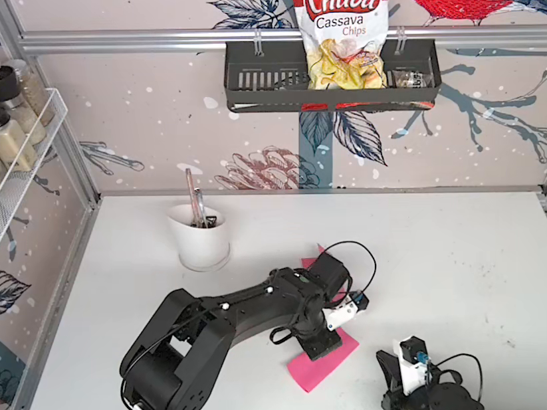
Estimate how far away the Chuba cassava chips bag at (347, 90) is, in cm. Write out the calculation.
Physical size ≈ 14.4 cm
Endpoints: (308, 91), (386, 89)
Size in the image = √((386 − 308)² + (91 − 89)²) = 78 px
Focal length ≈ 480 px
Distance = focal length × physical size / size in the image = 480 × 14.4 / 78 = 88.6 cm
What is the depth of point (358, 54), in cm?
87.7
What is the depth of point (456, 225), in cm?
118.0
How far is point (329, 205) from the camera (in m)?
1.24
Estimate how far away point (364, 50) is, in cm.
87.3
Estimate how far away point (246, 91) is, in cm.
94.6
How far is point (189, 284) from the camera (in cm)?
107.9
